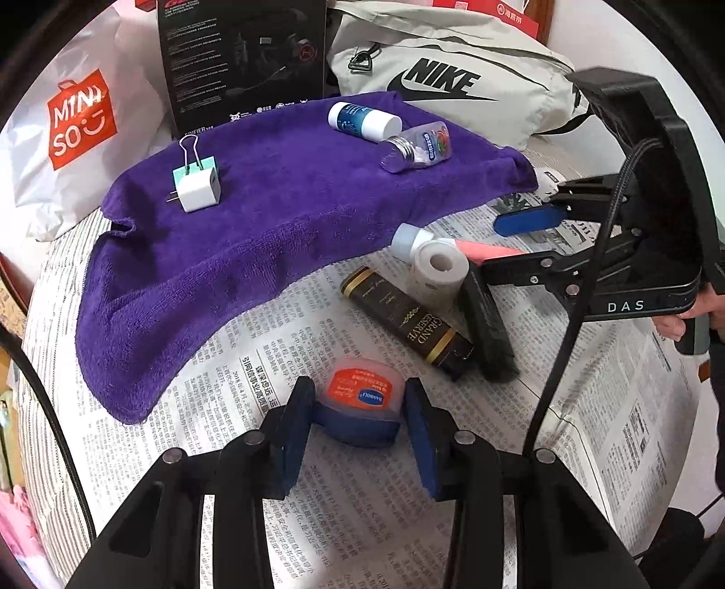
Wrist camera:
**Splitting the photo down the middle, which half would be wrong to throw away if the white charger is needed, left or right?**
Left.

**If this image were a map with north pointing up, which of the white-blue bottle at (363, 120) or the dark brown tube would lie further north?**
The white-blue bottle.

**Right or left: which direction should I push the white charger to close its gap with the photo's centre line?**
Right.

**Seen from the camera, in which direction would pushing the black cylinder at (492, 335) sideways never bring it nearer to the white-blue bottle at (363, 120): left or right?**
Right.

**To wedge a folded napkin into the gap between the black cylinder at (492, 335) and the white-blue bottle at (363, 120), which side of the black cylinder at (492, 335) should it go against, from the camera's view: right or left?**
Left.

